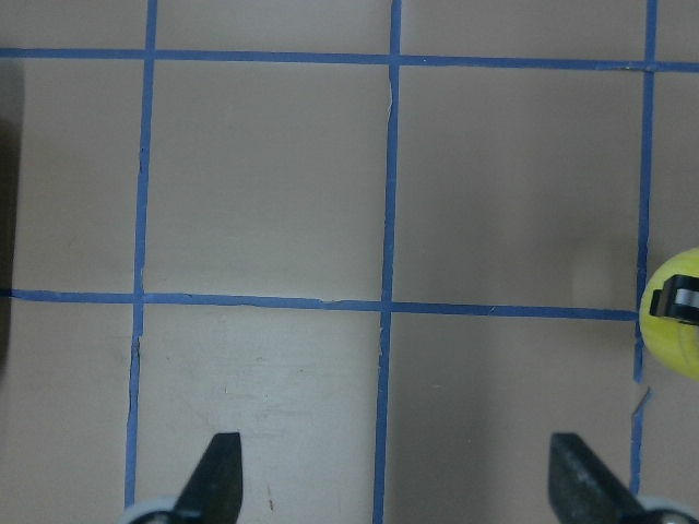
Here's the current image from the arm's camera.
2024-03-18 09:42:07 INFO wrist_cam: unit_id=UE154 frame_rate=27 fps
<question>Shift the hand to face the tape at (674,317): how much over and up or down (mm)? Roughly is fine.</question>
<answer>right: 198 mm, then up: 3 mm</answer>
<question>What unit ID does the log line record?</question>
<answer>The log line records the unit ID UE154.</answer>
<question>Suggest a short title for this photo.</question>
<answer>Taped Grid Seen From a Gripper</answer>
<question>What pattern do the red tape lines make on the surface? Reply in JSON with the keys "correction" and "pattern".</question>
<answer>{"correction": "The tape lines are blue, not red.", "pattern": "grid"}</answer>
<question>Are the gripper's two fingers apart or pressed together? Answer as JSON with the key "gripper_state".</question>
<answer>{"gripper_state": "apart"}</answer>
